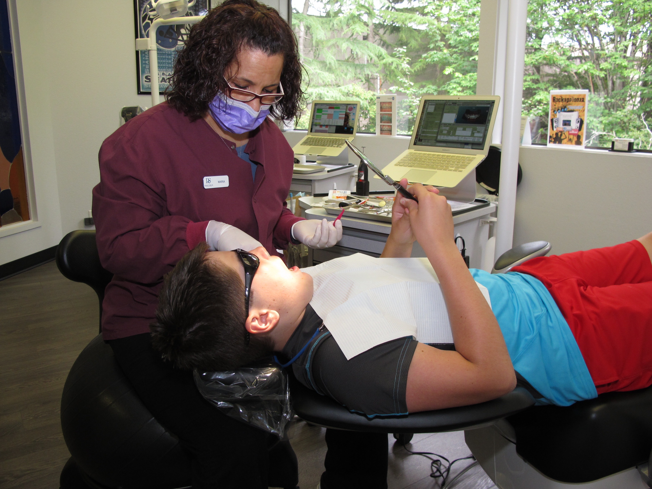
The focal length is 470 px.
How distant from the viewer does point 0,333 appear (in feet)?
9.01

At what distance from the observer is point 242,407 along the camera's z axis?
1035 millimetres

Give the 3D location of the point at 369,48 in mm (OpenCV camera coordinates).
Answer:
(479, -2142, 5102)

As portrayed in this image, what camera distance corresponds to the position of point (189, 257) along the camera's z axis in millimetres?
997

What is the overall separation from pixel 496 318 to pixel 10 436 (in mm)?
1937

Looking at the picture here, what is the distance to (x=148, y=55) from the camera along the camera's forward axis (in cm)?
425

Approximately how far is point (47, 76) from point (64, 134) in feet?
1.57

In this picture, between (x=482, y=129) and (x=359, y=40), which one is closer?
(x=482, y=129)

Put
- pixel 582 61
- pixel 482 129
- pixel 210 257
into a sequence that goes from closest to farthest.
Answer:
pixel 210 257
pixel 482 129
pixel 582 61

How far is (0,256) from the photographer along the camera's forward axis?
3.56 m

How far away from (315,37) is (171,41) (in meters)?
1.65

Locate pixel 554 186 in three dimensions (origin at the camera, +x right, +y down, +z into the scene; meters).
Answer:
(1.38, -0.35, 2.82)

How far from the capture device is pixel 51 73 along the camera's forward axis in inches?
157

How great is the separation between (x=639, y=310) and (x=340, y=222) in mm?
823

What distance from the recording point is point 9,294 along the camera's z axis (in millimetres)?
3316

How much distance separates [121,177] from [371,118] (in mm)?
3692

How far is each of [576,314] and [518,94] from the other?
3.88 ft

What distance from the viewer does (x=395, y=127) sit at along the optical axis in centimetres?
370

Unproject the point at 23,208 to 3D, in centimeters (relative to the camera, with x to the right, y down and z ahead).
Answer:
(-246, -29, 381)

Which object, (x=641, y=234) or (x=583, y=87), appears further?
(x=583, y=87)

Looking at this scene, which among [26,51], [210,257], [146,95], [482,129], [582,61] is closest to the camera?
[210,257]

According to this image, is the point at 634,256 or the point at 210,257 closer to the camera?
the point at 210,257

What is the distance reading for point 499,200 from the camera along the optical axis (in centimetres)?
210
